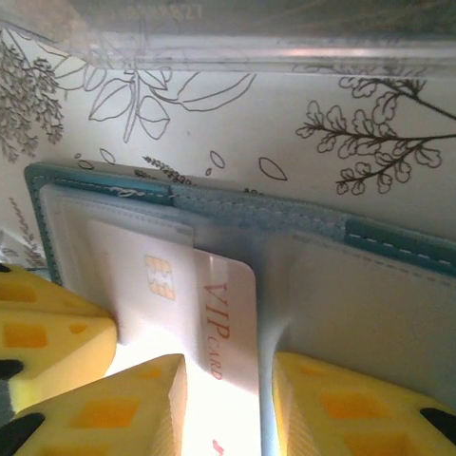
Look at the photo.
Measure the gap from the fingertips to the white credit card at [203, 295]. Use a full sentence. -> The white credit card at [203, 295] is located 0.8 inches from the end effector's fingertips.
